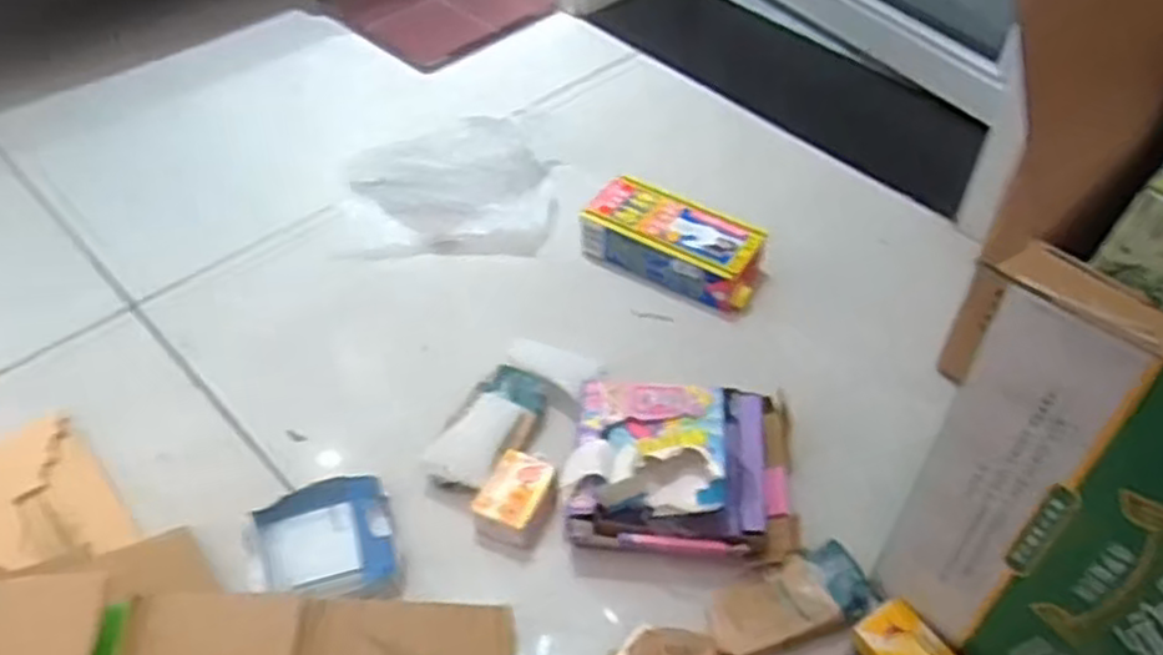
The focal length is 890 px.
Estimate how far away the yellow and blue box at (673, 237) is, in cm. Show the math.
Opposite edges: (584, 207), (760, 278)
Actual span: about 21.8 cm
Apparent span = sqrt((760 - 584)^2 + (278 - 207)^2) = 190 px
Distance from the camera = focal length * actual span / apparent span = 890 * 21.8 / 190 = 102.1 cm
